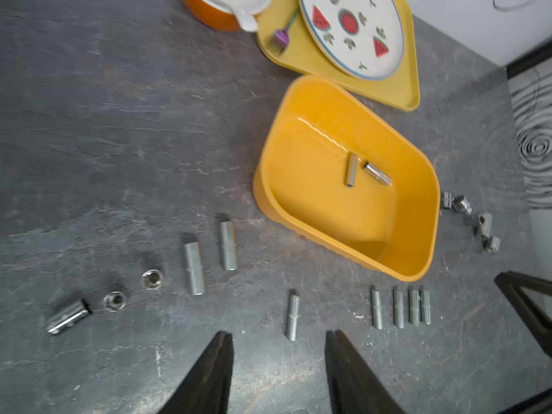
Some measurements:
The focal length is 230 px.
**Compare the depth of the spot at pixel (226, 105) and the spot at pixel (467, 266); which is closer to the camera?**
spot at pixel (226, 105)

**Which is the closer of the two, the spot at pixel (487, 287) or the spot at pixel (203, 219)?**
spot at pixel (203, 219)

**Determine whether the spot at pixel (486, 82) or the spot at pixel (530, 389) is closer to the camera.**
spot at pixel (530, 389)

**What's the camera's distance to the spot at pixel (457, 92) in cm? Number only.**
49.5

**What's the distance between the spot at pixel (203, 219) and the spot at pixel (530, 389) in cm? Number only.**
68.7

